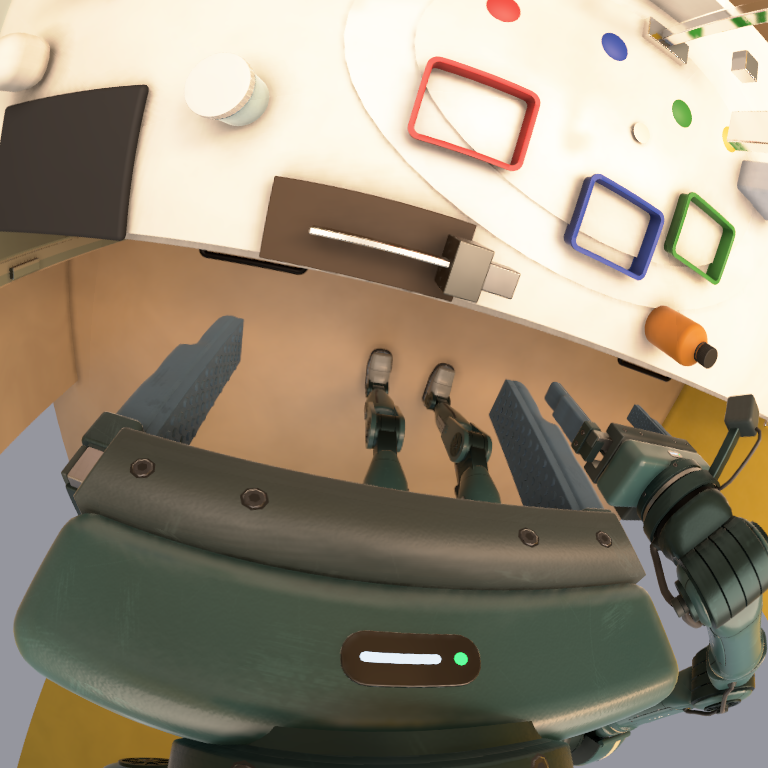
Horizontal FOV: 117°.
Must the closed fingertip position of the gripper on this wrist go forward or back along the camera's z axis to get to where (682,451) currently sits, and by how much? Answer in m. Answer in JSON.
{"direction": "forward", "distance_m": 0.087}

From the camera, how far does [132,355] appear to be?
141.5cm

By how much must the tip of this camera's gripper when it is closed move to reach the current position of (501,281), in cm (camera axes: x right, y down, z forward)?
(13.1, -10.5, 23.0)

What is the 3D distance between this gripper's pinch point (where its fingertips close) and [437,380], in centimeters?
132.6

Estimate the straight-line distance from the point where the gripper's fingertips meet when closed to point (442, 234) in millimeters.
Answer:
311

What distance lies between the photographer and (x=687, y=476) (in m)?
0.20

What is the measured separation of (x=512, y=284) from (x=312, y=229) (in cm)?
22.0

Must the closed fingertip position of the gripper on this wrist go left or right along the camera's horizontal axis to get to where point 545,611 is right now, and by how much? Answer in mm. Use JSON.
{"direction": "right", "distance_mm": 30}

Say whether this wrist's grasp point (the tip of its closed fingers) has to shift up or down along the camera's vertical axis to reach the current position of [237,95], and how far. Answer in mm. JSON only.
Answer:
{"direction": "up", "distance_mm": 275}

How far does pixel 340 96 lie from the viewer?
346mm

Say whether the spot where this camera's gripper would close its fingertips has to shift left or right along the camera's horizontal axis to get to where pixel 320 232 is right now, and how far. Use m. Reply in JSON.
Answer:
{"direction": "left", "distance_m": 0.061}

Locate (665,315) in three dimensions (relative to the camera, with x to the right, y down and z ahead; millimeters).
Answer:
(427, -104, 451)

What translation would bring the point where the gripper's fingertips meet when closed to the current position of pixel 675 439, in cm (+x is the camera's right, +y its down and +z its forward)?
(26.2, 5.5, 10.7)

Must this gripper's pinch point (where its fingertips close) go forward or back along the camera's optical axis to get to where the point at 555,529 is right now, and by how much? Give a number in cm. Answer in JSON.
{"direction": "back", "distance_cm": 8.5}

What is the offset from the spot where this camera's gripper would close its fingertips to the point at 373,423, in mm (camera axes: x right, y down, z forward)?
(-24, 111, 839)

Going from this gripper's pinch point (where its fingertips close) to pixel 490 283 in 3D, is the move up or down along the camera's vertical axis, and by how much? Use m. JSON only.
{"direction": "up", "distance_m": 0.102}

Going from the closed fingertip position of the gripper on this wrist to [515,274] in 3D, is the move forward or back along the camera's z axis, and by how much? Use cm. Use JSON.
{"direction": "forward", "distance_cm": 22.6}

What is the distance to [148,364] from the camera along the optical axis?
1440 millimetres
